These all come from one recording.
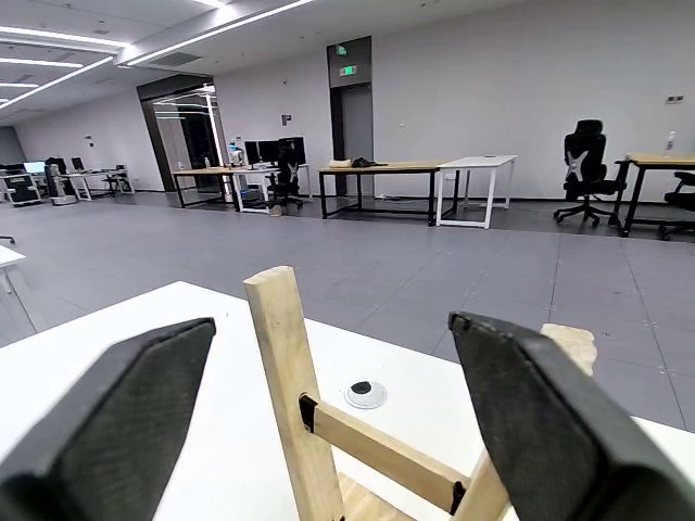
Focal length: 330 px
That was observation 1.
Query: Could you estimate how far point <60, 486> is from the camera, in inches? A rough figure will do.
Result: Approximately 2 in.
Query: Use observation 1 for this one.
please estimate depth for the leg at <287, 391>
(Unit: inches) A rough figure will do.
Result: Approximately 7 in.
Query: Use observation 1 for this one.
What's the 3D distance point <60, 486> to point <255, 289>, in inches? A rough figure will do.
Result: Approximately 5 in.
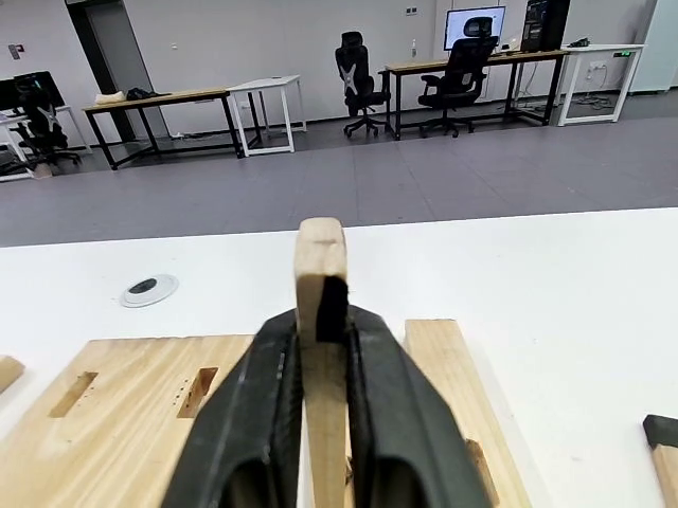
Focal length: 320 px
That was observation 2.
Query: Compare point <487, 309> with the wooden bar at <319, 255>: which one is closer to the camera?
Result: The wooden bar at <319, 255>.
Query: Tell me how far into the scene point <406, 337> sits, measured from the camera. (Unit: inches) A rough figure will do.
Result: Approximately 9 in.
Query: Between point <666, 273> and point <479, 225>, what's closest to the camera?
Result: Point <666, 273>.
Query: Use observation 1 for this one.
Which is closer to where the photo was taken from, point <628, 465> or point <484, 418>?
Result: Point <628, 465>.
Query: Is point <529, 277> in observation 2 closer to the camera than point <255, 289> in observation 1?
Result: No.
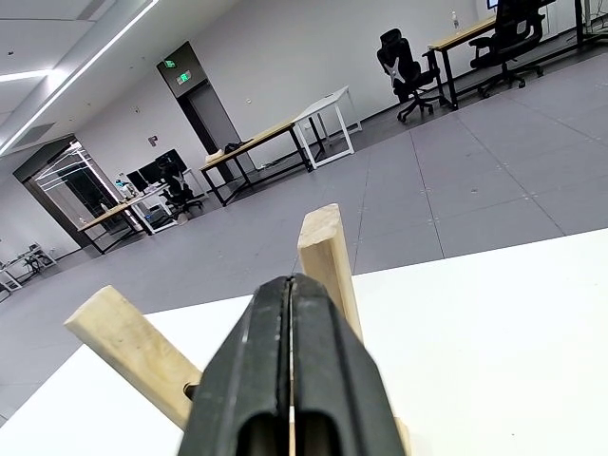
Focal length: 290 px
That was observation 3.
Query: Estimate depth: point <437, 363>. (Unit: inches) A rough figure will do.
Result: Approximately 12 in.
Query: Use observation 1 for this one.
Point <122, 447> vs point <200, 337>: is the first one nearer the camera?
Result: Yes.
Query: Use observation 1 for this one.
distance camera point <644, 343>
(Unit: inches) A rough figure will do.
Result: Approximately 54 in.
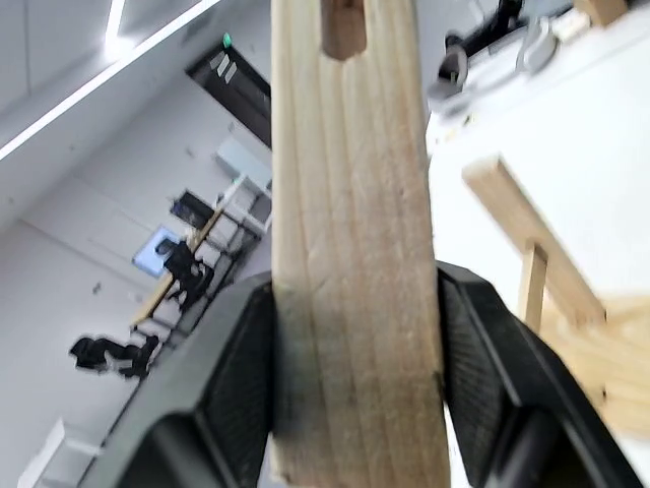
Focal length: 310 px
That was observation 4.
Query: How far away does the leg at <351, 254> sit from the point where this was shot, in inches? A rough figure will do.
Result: Approximately 3 in.
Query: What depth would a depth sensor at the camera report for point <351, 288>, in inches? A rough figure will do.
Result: Approximately 3 in.
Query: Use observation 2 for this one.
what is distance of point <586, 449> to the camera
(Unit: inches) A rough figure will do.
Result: Approximately 7 in.
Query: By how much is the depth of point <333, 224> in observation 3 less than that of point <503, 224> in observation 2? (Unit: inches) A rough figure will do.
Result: 9 in.
